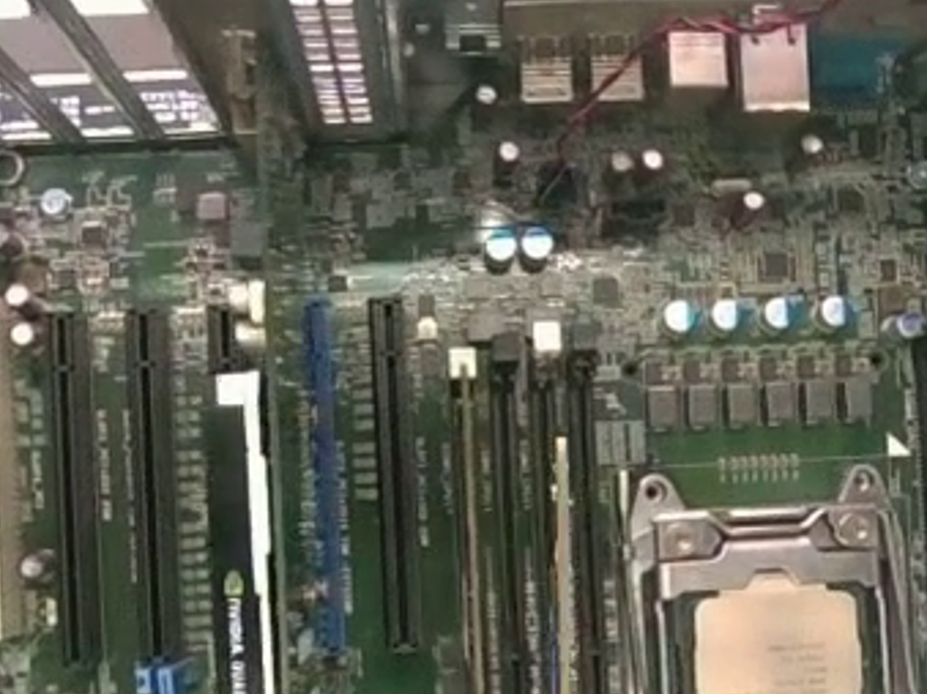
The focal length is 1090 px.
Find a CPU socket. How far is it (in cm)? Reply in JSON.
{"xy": [764, 665], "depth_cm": 27.9}
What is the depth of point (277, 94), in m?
0.227
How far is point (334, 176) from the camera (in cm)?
28.4
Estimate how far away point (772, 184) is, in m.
0.290
